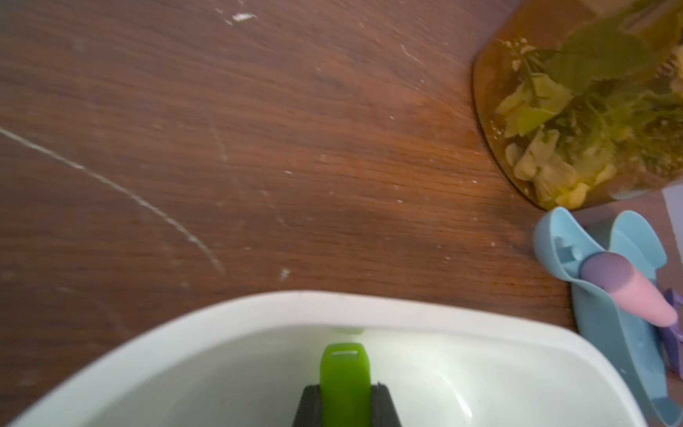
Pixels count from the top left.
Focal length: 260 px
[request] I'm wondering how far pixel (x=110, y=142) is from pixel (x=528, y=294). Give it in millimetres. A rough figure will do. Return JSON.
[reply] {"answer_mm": 224}
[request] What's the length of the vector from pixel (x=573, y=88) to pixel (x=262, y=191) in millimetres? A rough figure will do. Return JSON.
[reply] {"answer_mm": 172}
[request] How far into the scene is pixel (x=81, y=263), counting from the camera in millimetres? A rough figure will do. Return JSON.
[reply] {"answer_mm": 86}
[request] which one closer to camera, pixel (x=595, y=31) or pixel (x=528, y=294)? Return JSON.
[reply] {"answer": "pixel (x=595, y=31)"}
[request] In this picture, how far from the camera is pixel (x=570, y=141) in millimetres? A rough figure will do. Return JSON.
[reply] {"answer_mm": 155}
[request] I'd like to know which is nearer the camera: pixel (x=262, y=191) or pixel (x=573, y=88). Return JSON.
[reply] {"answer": "pixel (x=262, y=191)"}
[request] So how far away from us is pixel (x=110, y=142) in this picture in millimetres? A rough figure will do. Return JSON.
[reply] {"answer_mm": 99}
